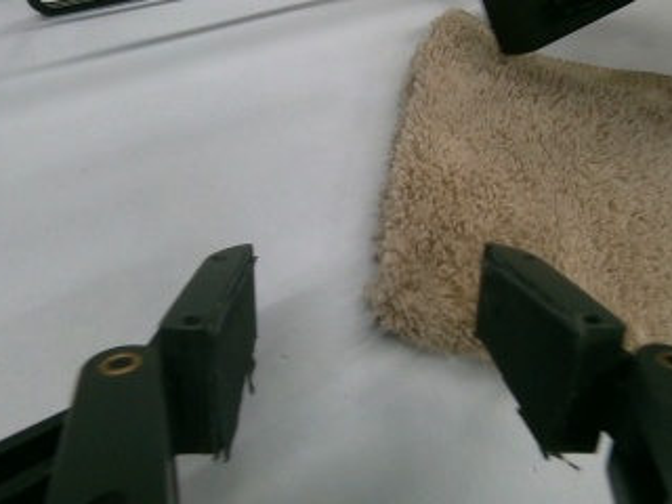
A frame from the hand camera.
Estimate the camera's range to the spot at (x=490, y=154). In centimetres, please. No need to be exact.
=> Depth: 16 centimetres.
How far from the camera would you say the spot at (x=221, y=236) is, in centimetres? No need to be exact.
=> That's 14 centimetres.
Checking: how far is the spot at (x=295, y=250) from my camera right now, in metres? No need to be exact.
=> About 0.14 metres.
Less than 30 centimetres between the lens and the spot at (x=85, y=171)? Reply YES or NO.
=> YES
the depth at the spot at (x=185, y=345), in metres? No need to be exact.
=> Roughly 0.06 metres from the viewpoint.
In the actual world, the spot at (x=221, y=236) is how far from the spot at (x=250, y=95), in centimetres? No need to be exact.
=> Around 6 centimetres, point to point.
